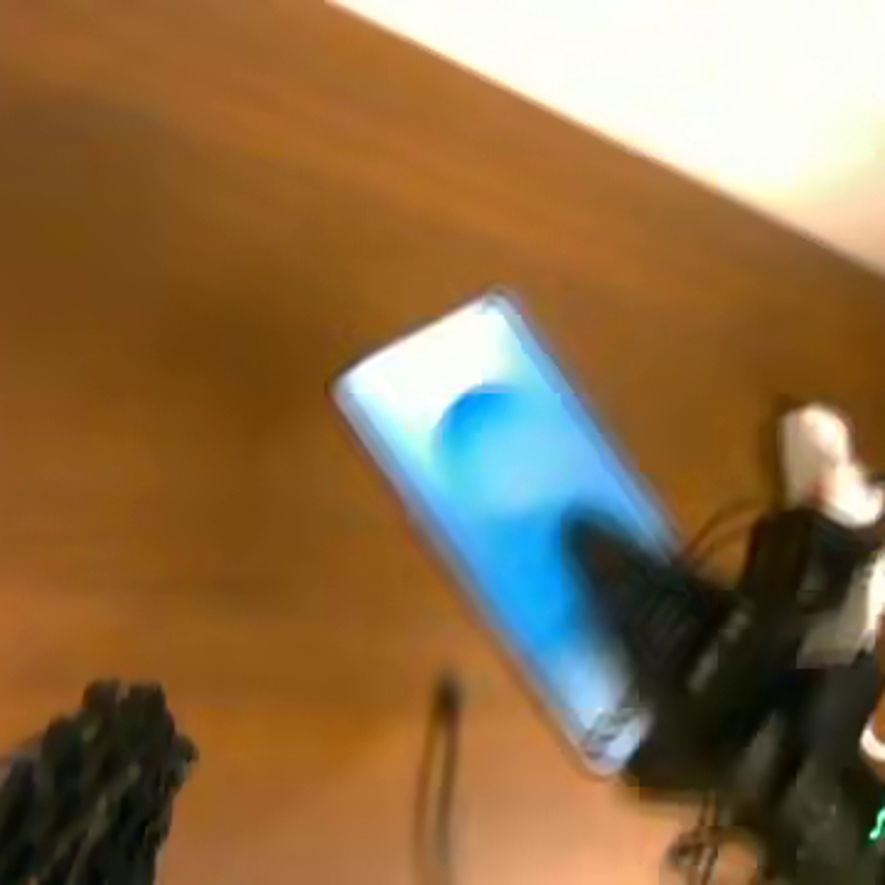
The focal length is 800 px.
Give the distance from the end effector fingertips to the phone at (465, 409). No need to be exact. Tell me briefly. Around 193 mm, I'd say.
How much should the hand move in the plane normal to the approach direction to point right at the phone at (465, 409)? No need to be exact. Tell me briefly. Move the gripper 34 mm left and 40 mm down.
